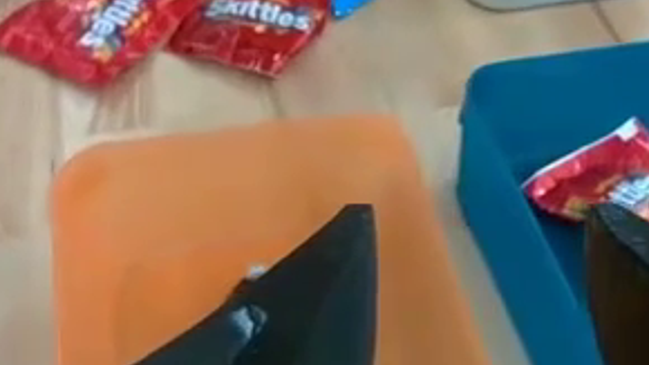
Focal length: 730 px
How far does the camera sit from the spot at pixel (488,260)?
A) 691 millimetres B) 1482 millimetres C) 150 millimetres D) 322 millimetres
D
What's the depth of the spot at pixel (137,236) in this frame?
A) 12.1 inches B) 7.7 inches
A
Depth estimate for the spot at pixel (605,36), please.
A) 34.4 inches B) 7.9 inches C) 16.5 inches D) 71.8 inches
C
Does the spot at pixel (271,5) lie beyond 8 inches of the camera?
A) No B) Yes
B
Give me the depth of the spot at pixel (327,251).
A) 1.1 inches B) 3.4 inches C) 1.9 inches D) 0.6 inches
B
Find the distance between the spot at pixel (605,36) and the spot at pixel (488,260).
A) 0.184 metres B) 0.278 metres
A
